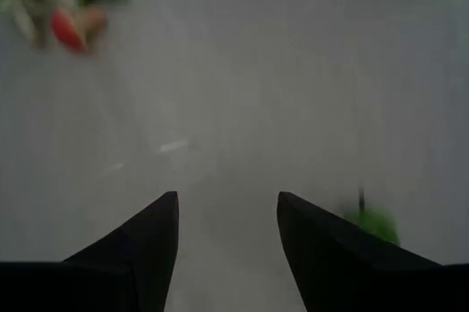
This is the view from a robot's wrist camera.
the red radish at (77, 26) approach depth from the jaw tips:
11 cm
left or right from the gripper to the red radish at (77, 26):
left
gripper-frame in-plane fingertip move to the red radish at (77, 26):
9 cm left, 7 cm up
